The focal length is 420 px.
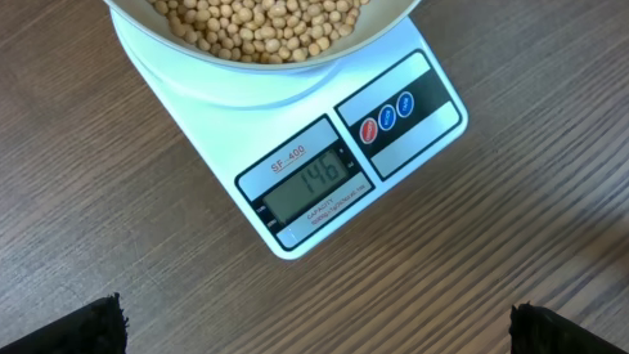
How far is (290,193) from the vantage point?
0.25 m

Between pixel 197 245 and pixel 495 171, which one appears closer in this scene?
pixel 197 245

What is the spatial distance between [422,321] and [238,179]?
0.503 ft

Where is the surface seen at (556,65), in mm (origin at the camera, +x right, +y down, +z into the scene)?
(173, -80, 291)

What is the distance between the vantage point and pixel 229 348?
0.26 meters

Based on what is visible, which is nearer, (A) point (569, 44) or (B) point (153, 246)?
(B) point (153, 246)

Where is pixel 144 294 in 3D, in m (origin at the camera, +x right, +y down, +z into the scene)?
(-0.103, 0.071, 0.257)

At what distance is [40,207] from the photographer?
0.25m

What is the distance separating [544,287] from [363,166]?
0.16 m

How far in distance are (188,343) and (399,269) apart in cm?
14.1

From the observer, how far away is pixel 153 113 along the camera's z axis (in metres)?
0.26

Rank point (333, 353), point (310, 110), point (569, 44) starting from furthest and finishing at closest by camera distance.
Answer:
point (569, 44) → point (333, 353) → point (310, 110)

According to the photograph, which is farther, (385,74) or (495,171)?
(495,171)

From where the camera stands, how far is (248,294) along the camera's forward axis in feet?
0.87

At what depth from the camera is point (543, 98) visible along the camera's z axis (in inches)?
11.38

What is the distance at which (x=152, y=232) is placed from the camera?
0.26 m

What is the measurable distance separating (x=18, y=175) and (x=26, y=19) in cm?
9.3

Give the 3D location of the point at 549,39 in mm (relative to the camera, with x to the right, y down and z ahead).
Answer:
(168, -98, 290)

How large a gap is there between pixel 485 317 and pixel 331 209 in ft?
0.44

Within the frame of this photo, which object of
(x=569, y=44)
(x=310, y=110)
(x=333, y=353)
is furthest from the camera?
(x=569, y=44)

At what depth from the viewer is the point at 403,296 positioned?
0.28 meters

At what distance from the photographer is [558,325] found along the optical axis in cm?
8.2

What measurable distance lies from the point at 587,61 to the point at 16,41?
14.88 inches
